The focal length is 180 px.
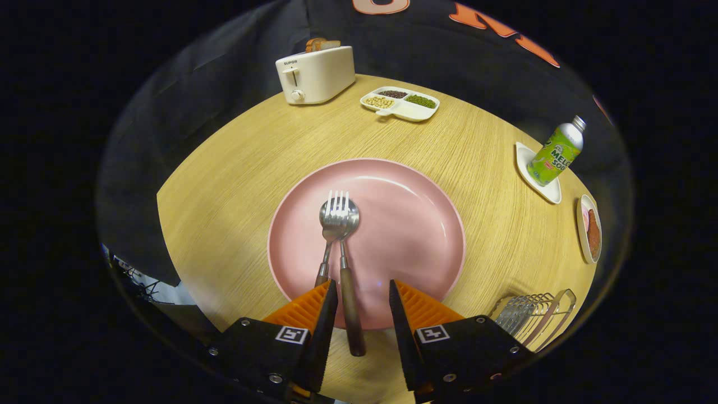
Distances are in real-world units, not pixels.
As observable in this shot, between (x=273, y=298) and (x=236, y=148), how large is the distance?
13.00 inches

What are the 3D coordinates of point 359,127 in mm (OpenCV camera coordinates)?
(-8, -164, 290)

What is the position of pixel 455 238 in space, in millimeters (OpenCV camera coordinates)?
(93, 34, 169)

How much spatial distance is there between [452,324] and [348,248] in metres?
0.133

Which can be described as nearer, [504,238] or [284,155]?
[504,238]

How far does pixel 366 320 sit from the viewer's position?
138mm

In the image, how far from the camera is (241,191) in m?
0.237

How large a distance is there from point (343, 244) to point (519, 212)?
0.835ft

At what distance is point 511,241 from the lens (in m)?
0.181

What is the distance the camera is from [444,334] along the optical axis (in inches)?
2.31

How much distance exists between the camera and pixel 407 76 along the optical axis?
18.83 inches

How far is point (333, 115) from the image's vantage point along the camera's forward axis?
1.028 feet

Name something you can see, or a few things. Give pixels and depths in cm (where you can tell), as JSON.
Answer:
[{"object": "toaster", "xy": [316, 74]}, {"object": "fork", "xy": [332, 224], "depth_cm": 19.0}, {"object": "wire cutlery holder", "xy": [533, 315]}, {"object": "soda bottle", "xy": [556, 150]}, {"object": "white coaster", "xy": [547, 188]}, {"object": "divided dish", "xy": [400, 103], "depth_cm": 31.0}]

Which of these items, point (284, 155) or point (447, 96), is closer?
point (284, 155)

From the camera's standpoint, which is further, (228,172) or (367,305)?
(228,172)

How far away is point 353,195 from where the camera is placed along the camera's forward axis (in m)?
0.209

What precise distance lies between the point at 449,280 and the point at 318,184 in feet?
0.604

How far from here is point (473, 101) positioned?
407 millimetres
